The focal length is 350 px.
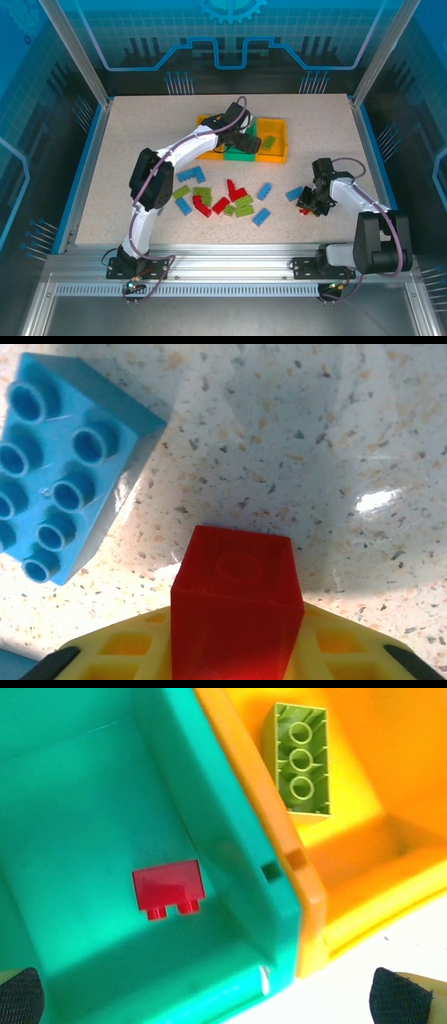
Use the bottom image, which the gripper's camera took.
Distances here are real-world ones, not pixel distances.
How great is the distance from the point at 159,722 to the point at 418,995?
0.14 m

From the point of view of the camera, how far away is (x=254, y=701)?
219 millimetres

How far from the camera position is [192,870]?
0.16 m

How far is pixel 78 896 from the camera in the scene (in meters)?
0.18

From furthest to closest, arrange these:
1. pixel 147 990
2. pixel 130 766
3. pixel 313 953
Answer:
pixel 130 766, pixel 147 990, pixel 313 953

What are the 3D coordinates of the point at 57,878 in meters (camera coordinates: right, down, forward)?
(-0.089, 0.012, 0.180)

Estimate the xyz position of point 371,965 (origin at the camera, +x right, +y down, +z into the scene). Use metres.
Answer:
(0.089, 0.066, 0.213)

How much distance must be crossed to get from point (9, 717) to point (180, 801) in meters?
0.09

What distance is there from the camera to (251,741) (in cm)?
12.9

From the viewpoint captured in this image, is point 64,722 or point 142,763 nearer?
point 64,722

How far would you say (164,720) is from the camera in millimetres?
140

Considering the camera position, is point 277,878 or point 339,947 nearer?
point 277,878

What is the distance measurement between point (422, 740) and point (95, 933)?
19.5 centimetres

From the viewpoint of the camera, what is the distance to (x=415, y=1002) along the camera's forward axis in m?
0.08

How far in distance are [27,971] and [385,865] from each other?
200 millimetres

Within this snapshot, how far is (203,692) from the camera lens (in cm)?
12.8

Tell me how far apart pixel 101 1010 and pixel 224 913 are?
0.266ft

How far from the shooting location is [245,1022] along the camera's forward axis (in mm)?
193

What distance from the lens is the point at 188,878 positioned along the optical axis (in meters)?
0.16

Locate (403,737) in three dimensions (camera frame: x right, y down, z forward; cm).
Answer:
(9.5, -6.3, 19.0)

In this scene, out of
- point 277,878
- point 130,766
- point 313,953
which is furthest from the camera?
point 130,766

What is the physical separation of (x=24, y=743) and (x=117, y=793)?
0.05 m

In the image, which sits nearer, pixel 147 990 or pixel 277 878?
pixel 277 878
